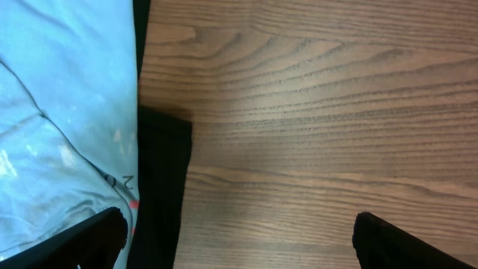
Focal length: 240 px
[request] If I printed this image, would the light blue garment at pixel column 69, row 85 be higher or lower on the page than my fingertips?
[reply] higher
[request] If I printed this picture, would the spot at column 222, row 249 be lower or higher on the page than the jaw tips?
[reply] lower
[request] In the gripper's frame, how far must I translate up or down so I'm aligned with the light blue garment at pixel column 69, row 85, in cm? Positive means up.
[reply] 2
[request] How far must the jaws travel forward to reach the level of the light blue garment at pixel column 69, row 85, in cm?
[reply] 12
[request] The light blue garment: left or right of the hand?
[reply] left
